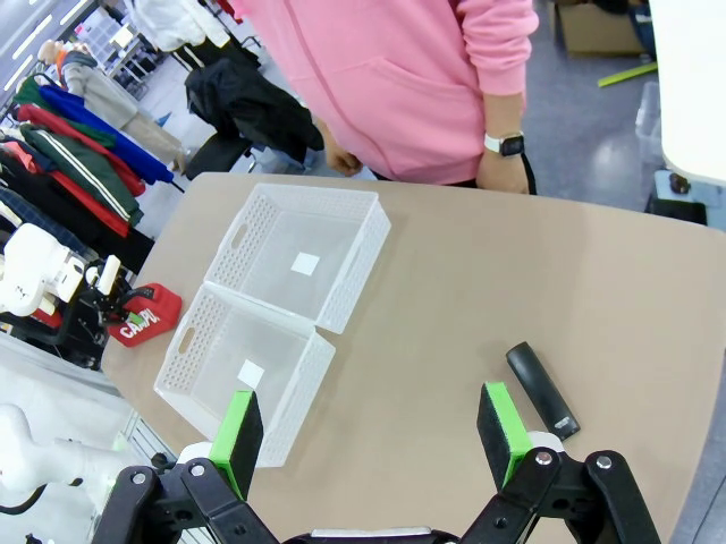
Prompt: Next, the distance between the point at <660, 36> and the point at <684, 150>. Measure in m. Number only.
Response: 0.323

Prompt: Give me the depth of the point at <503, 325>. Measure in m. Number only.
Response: 0.492

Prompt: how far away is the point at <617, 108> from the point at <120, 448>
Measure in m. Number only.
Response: 2.305

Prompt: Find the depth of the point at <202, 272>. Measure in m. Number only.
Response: 0.844

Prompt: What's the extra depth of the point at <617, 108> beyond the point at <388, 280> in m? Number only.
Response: 0.928

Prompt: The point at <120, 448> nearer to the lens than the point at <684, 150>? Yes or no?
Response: No

